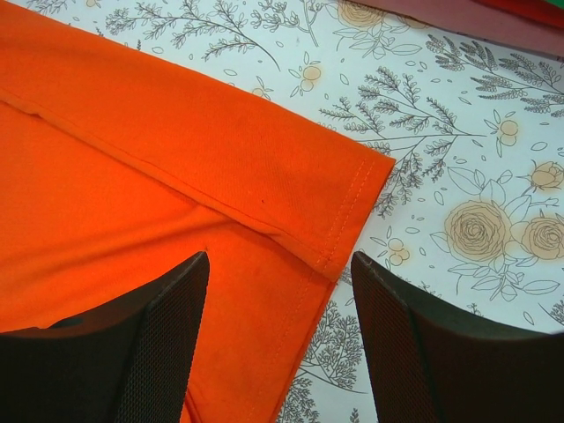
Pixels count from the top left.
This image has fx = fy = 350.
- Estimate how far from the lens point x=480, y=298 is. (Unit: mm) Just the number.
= 214
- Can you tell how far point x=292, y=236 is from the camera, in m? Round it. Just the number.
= 0.22
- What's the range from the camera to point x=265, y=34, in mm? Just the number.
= 263
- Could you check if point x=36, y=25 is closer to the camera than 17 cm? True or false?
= false
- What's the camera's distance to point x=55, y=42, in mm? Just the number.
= 285
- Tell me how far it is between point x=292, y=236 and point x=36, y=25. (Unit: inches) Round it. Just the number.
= 11
